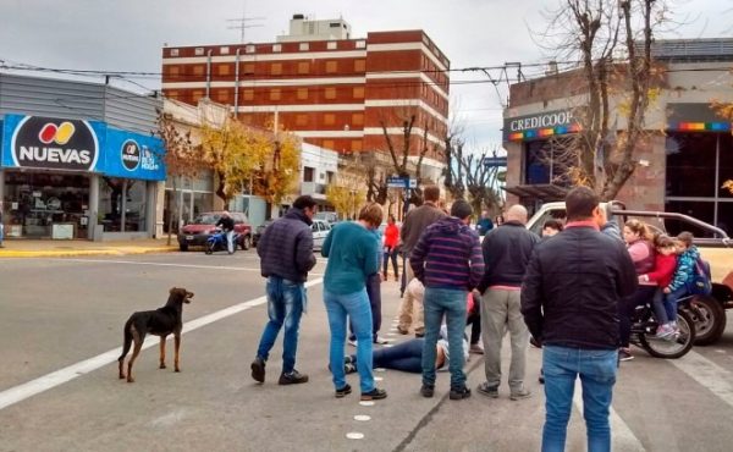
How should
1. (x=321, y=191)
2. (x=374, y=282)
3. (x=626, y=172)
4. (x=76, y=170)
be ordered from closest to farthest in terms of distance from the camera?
(x=374, y=282) → (x=626, y=172) → (x=76, y=170) → (x=321, y=191)

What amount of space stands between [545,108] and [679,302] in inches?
839

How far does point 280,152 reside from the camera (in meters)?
42.4

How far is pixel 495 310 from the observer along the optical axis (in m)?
6.84

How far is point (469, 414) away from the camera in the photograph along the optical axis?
20.1 ft

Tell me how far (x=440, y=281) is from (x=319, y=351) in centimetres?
289

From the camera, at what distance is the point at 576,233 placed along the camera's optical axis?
13.8 ft

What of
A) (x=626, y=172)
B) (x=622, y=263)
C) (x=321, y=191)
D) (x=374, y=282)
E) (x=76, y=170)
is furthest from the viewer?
(x=321, y=191)

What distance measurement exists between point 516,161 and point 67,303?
22.6 meters

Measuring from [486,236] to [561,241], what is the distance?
276 cm

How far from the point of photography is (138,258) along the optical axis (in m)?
23.0

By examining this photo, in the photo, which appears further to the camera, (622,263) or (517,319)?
(517,319)

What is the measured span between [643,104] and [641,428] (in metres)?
12.9

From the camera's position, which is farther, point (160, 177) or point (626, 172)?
point (160, 177)

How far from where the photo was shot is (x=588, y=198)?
4277 millimetres

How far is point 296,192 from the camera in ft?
166

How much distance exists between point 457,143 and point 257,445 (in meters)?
49.5

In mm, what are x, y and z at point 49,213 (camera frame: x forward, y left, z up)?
(29188, 12735, 515)

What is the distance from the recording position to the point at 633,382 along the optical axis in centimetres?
761

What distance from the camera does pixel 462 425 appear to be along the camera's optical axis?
5781mm

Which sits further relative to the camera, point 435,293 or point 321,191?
point 321,191

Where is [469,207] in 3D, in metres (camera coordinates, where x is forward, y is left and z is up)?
(6.95, -0.99, 0.18)

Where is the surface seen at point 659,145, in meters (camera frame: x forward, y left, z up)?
(26.22, -10.56, 2.89)
